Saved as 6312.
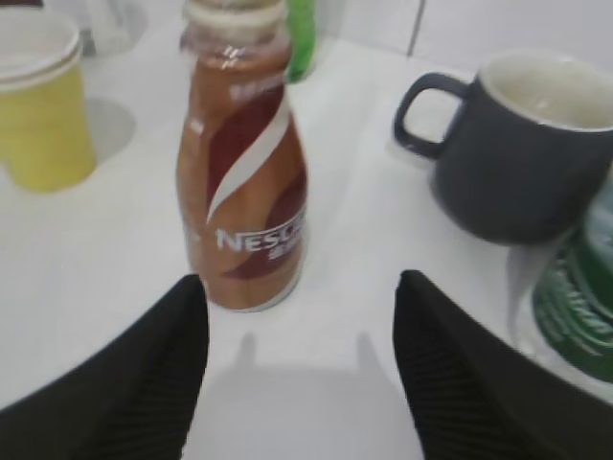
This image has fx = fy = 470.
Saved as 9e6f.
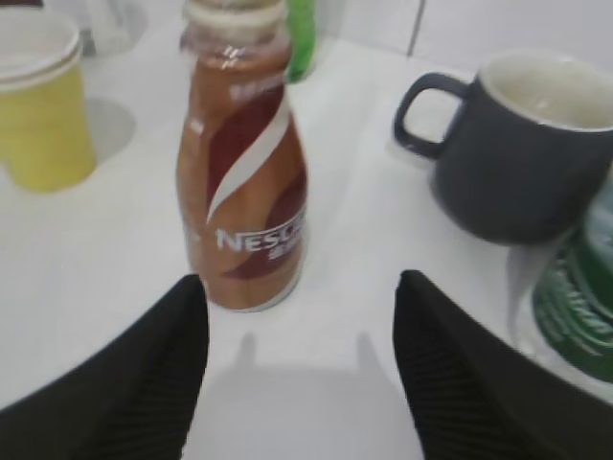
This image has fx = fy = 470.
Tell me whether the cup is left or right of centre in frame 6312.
Right.
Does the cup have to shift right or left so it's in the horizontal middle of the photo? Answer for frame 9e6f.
Left.
